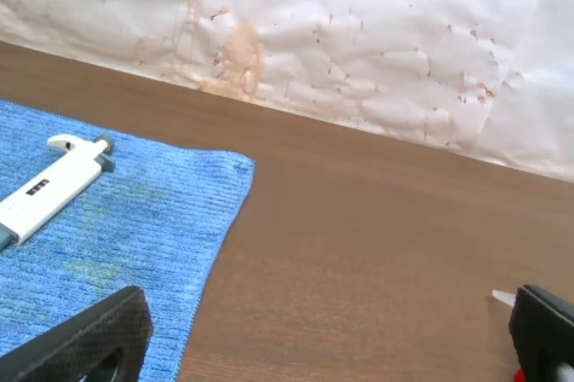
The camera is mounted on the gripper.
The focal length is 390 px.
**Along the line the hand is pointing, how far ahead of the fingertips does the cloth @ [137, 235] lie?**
179mm.

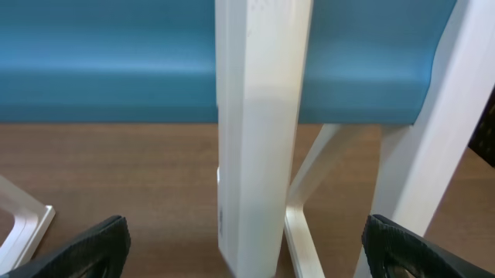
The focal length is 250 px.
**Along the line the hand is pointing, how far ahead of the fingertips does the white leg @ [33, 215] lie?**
117mm.

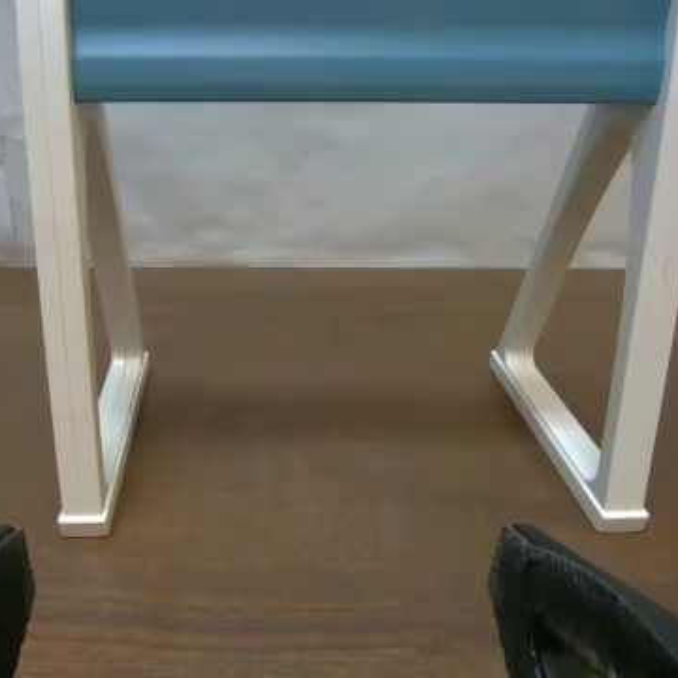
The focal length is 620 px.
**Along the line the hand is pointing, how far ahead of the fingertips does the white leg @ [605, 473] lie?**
183mm.

